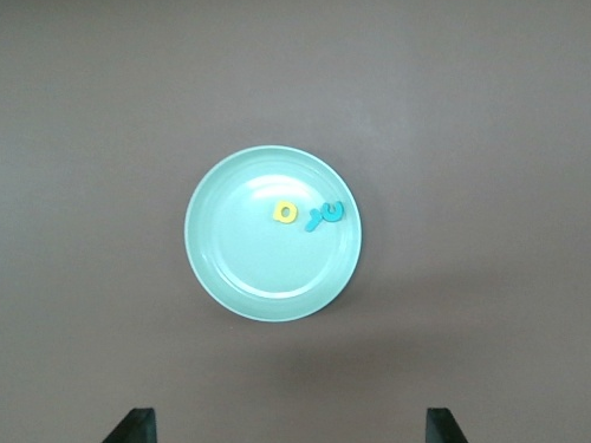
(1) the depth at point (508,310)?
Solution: 20.3 in
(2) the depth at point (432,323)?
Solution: 20.6 in
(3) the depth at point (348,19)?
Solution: 20.5 in
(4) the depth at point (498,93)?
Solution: 20.0 in
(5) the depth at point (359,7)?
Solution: 20.4 in
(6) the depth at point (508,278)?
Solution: 20.2 in
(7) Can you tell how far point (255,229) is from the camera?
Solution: 21.0 in
